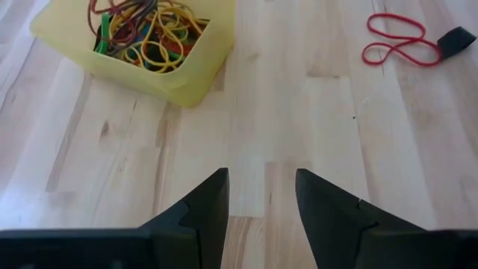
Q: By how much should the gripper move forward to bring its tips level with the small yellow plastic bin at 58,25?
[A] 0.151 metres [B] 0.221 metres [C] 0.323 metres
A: B
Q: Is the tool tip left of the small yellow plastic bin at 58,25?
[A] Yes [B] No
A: B
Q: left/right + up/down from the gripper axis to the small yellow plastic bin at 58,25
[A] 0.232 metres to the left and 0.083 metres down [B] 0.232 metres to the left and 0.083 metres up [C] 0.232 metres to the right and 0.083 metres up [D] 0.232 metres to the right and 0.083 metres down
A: B
